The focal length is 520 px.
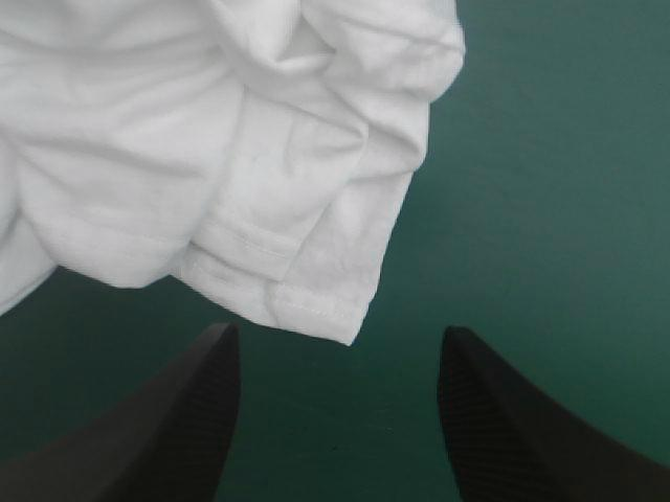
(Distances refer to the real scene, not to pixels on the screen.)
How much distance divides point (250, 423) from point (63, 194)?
121 millimetres

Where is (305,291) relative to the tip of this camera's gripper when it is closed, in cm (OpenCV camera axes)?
(-1.3, -0.6, 8.7)

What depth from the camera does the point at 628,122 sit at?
19.8 centimetres

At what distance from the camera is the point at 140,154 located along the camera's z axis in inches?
7.74

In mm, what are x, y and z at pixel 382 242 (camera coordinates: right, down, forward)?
(19, 6, 205)

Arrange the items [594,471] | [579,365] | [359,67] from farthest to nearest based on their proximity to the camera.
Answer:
[579,365] > [359,67] > [594,471]

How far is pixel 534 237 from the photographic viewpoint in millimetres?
207

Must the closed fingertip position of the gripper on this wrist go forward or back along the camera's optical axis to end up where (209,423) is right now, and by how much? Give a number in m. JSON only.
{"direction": "back", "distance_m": 0.024}

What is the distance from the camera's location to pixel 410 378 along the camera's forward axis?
220 mm

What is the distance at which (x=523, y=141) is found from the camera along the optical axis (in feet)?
0.652

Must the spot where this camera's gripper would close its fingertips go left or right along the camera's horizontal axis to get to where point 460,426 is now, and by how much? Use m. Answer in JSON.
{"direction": "right", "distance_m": 0.024}

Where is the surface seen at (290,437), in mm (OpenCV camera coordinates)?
(-19, 92, 226)

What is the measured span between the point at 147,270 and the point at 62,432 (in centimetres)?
8.4

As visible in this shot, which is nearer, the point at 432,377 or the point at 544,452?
the point at 544,452

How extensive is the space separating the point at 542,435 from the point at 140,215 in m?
0.167

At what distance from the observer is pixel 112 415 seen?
0.263ft

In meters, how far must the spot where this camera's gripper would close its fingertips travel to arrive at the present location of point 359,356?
0.099

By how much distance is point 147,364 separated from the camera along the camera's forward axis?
0.217 m

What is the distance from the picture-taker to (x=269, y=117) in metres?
0.194

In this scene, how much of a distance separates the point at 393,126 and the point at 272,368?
112 millimetres

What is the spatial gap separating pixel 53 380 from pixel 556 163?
22.1 centimetres

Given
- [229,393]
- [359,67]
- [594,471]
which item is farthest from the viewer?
[359,67]

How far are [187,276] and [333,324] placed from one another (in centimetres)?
6.2

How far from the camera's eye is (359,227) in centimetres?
20.4

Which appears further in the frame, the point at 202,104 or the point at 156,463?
the point at 202,104

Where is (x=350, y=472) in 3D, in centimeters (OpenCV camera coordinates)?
(0.7, 10.9, 23.0)

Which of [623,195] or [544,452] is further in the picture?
[623,195]
